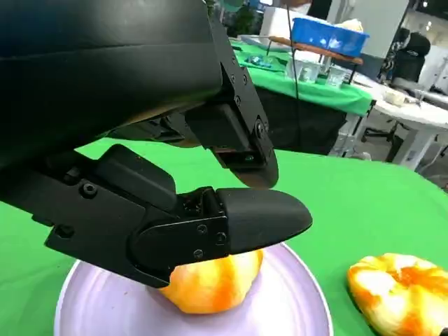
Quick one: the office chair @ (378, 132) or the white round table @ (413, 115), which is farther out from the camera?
the office chair

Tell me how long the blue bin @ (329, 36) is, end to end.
23.4cm

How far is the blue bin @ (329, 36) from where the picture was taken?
85.8cm

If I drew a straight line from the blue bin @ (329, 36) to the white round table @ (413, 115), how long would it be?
40.5cm

